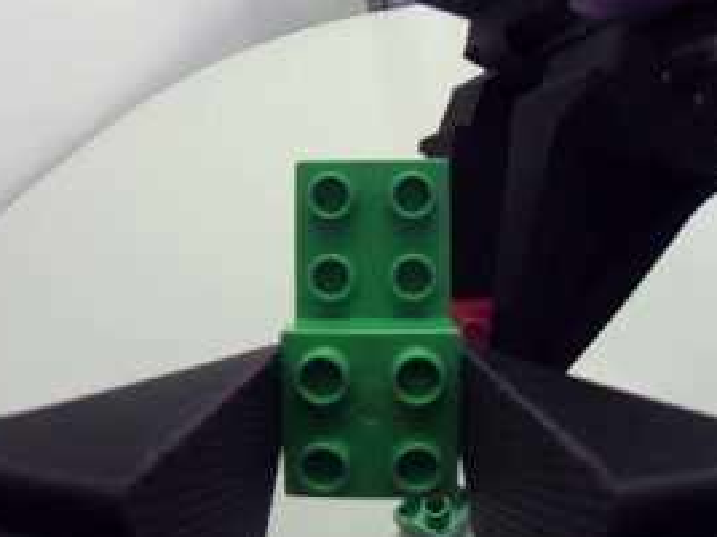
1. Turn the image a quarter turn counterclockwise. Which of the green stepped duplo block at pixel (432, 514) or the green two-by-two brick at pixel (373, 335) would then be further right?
the green stepped duplo block
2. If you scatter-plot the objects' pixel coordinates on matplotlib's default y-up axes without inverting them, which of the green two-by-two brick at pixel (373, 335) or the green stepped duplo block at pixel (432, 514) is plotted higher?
the green stepped duplo block
